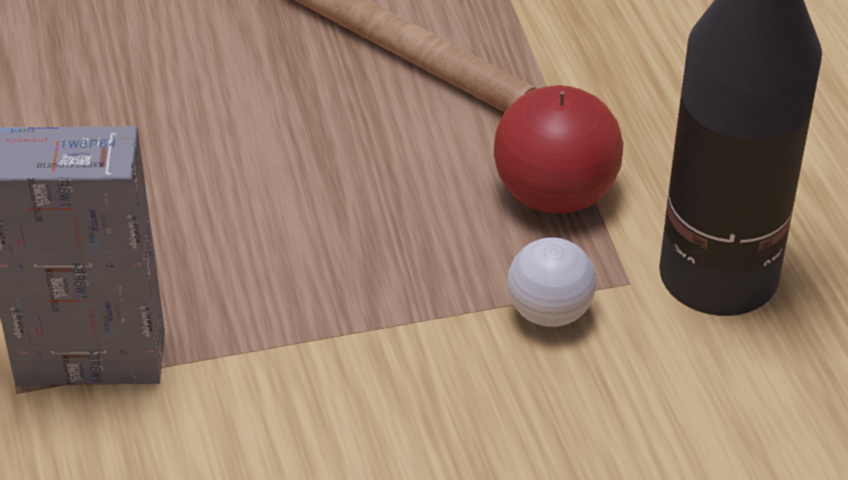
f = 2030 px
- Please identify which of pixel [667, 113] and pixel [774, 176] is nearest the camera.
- pixel [774, 176]
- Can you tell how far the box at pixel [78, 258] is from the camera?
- 1.14 m
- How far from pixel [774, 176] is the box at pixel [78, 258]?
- 0.40 m
